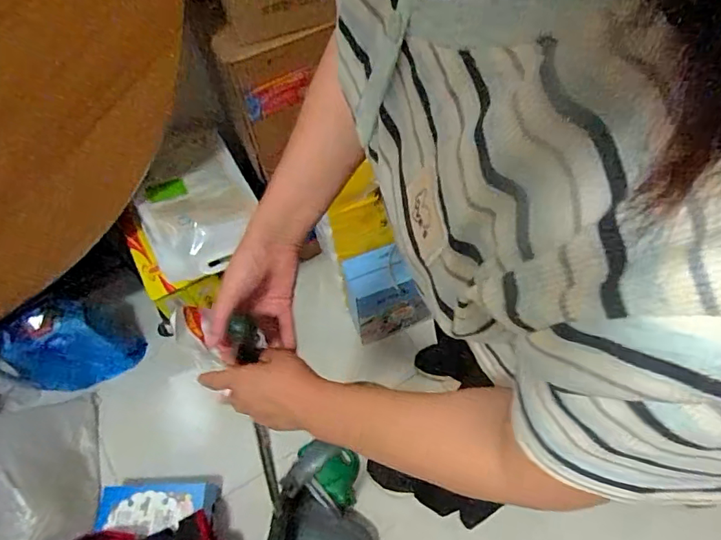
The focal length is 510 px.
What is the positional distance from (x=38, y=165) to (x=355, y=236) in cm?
56.9

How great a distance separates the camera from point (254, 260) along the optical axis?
0.486 meters

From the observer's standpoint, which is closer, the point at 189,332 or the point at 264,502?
the point at 189,332

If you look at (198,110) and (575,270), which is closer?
(575,270)

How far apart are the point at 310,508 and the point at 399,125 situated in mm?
1051

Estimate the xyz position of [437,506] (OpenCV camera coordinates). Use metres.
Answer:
(0.146, 0.447, 0.926)

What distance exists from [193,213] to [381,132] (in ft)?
2.897

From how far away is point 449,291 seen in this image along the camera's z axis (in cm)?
22.9

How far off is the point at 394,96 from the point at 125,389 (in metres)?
1.377

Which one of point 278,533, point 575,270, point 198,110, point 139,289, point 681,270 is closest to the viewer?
point 681,270

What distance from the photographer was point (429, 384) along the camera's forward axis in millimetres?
1231

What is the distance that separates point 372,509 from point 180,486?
0.422 m

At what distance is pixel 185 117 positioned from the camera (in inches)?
45.42

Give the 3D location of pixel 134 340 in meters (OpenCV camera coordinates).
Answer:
(-0.583, 0.183, 1.327)

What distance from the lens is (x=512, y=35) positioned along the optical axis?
0.177 metres

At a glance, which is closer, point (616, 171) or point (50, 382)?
point (616, 171)

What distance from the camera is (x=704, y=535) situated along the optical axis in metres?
1.010

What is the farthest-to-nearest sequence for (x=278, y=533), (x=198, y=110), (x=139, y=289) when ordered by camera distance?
1. (x=139, y=289)
2. (x=198, y=110)
3. (x=278, y=533)

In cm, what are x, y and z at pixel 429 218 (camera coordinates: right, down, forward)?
(3.1, -2.3, 22.5)

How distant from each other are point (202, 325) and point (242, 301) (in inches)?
24.53

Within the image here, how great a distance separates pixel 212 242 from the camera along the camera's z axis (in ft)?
3.595

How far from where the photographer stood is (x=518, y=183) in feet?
0.588

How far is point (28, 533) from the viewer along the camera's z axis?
1.177m
